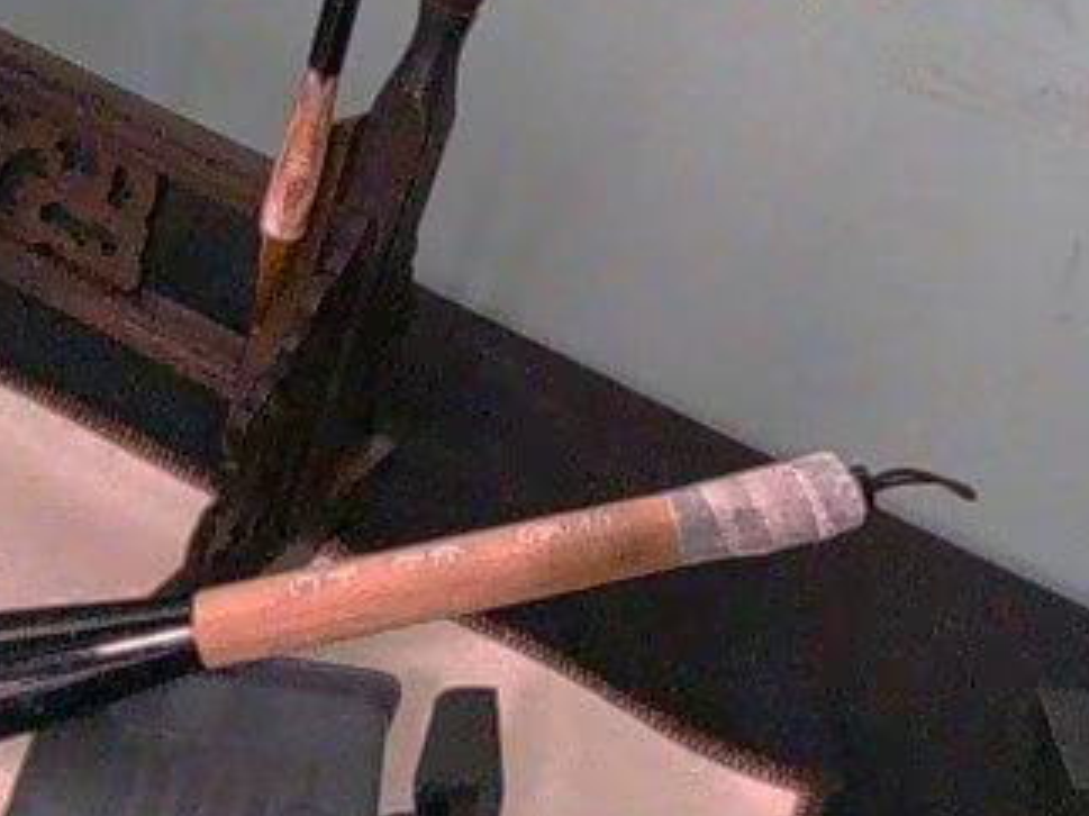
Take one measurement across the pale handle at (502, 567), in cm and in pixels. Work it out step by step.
Real size ≈ 11.3 cm
Edge pixels: (197, 635), (859, 489)
Size in the image = √((859 − 197)² + (635 − 489)²) = 678 px
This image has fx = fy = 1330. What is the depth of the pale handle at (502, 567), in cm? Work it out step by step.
Depth = focal length × real size ÷ size in the image = 1330 × 11.3 ÷ 678 = 22.2 cm
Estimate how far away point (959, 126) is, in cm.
42.6
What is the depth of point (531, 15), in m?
0.453
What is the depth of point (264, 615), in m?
0.219
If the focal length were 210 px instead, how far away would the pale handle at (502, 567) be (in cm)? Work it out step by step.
Depth = focal length × real size ÷ size in the image = 210 × 11.3 ÷ 678 = 3.5 cm
